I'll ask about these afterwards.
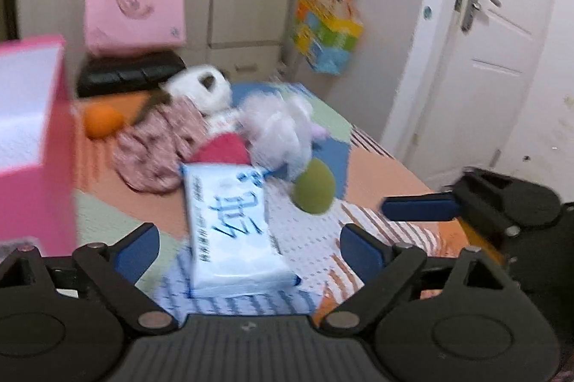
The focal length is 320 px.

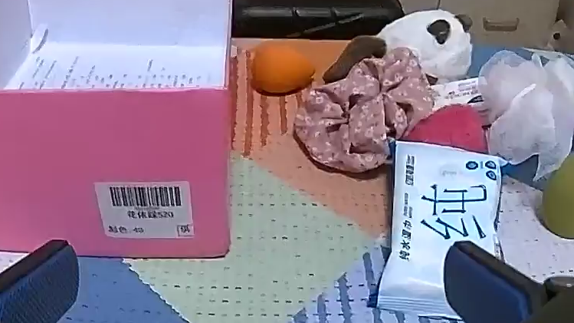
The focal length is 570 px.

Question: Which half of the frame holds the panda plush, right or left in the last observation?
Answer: Right.

